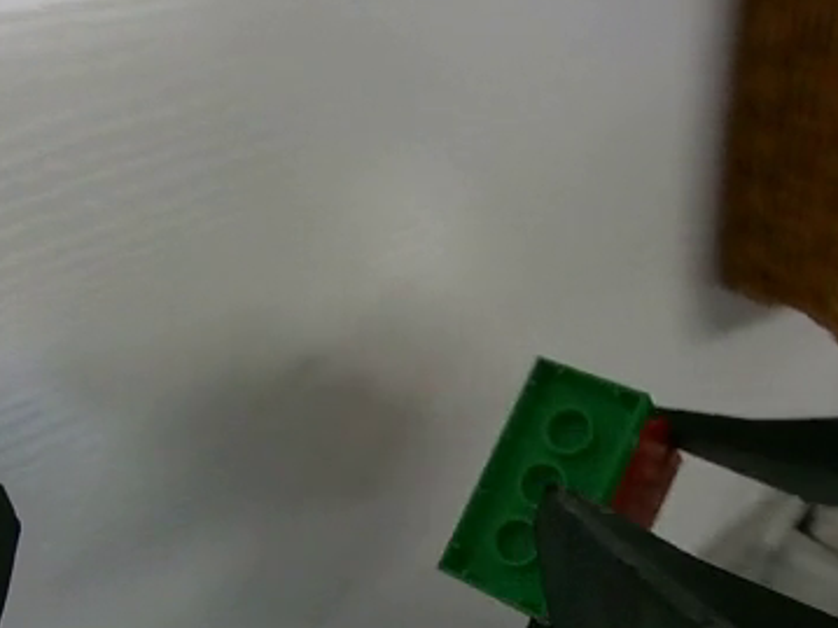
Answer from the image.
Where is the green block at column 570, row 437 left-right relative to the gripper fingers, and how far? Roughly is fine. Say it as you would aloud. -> Right: three inches
